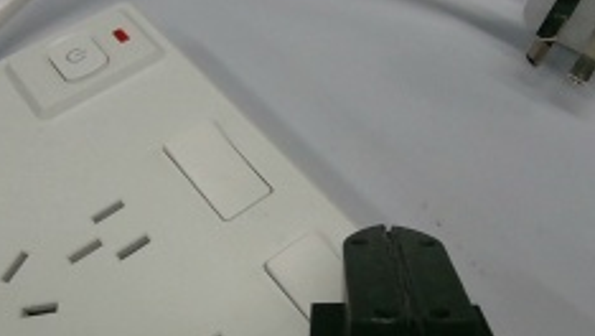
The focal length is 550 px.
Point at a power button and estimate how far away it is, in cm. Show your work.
Position in the image: (77, 54)
Edge pixels: (57, 70), (95, 44)
Size in the image = √((95 − 57)² + (70 − 44)²) = 46 px
True size ≈ 1.3 cm
Depth = focal length × true size ÷ size in the image = 550 × 1.3 ÷ 46 = 15.5 cm
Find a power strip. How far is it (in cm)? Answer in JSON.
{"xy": [118, 235], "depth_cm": 12.6}
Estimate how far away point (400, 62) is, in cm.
18.8
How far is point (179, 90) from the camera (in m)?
0.149
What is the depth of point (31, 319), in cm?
11.6
